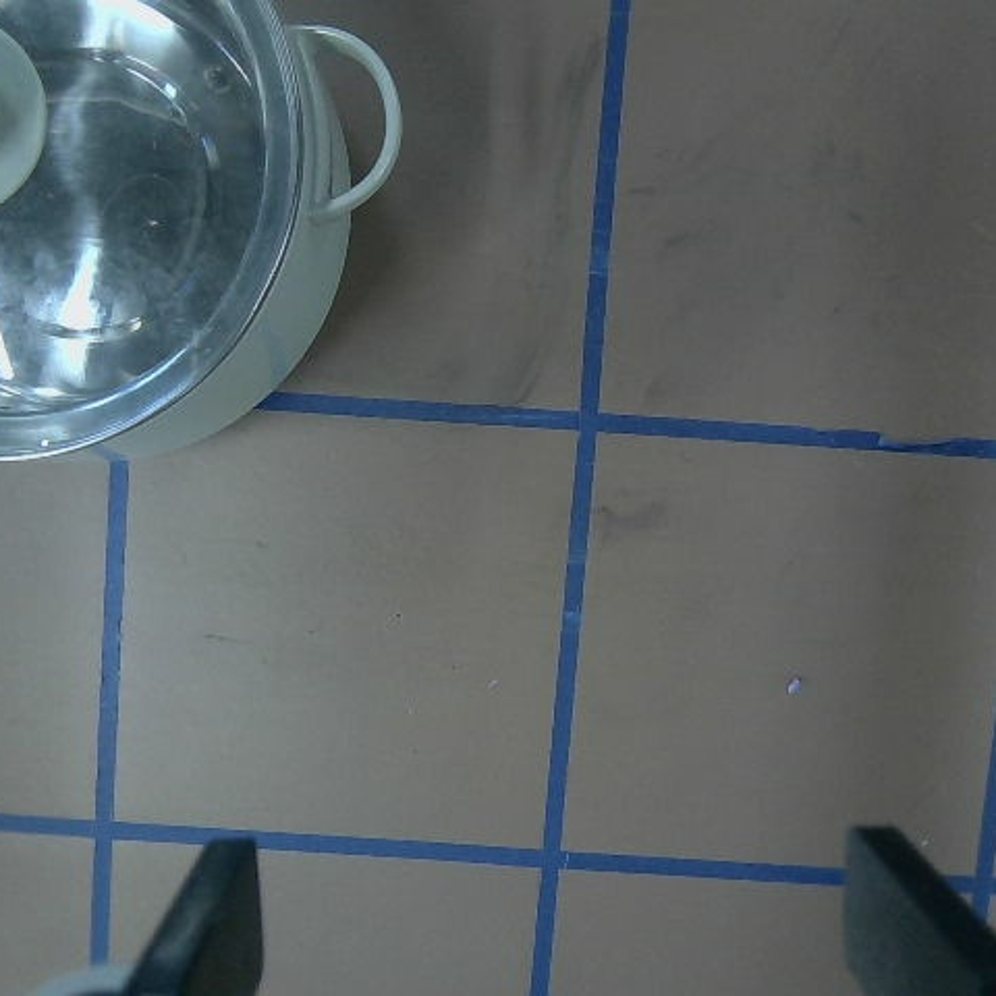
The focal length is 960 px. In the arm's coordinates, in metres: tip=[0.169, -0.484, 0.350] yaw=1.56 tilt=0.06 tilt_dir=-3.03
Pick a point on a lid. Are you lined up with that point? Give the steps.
Lid: at (50, 187)
Spot straight below the gripper: (504, 584)
Offset right in the image ≈ -0.183 m
Offset up in the image ≈ 0.178 m
Image right, in the arm's axes = (cos(yaw), sin(yaw)) = (cos(1.56), sin(1.56)) = (0.011, 1.000)
Image up, in the arm's axes = (-sin(yaw), cos(yaw)) = (-1.000, 0.011)
Move = offset right × image right + offset up × image up = -0.183 × (0.011, 1.000) + 0.178 × (-1.000, 0.011) = (-0.180, -0.181) m
Goal = tip + move = (0.169, -0.484) + (-0.180, -0.181) = (-0.011, -0.665) m
Length of the move = √((-0.180)² + (-0.181)²) = 0.255 m
Lined up (within 0.02 m)? 0.255 ≥ 0.02, so no
